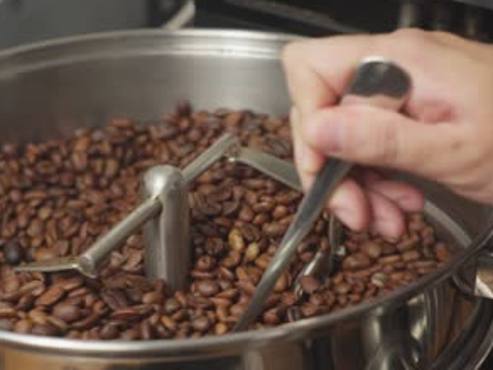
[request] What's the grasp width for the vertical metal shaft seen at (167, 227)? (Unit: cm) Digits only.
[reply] 1.9
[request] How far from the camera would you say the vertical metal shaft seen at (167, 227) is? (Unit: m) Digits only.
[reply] 0.659
